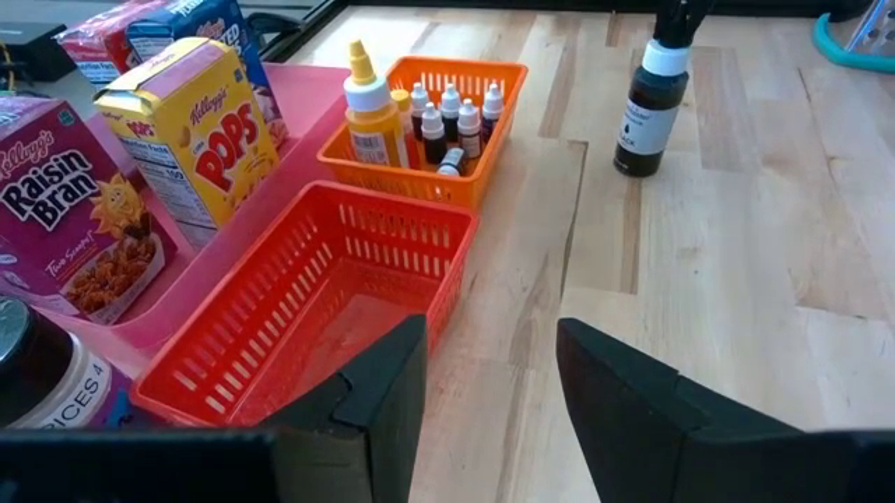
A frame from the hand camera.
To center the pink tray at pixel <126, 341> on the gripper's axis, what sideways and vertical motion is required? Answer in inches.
Left 6.4 in; down 2.1 in.
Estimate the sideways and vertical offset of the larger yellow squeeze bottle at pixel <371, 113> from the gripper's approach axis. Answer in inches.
Left 2.4 in; up 1.7 in.
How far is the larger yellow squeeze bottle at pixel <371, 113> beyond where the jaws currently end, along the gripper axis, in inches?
7.8 in.
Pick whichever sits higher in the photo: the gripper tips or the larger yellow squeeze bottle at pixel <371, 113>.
The larger yellow squeeze bottle at pixel <371, 113>.
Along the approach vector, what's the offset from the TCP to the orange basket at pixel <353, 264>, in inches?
7.4 in.
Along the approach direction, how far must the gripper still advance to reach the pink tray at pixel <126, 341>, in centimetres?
8.6 cm.
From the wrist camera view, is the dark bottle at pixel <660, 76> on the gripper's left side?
Nope.
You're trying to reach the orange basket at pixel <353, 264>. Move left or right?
Left.
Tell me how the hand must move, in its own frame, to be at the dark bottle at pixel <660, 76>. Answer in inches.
Right 4.9 in; up 2.6 in; forward 8.6 in.
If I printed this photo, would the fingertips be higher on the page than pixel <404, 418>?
Yep.
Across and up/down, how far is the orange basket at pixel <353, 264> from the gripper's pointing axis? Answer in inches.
Left 3.0 in; down 2.1 in.
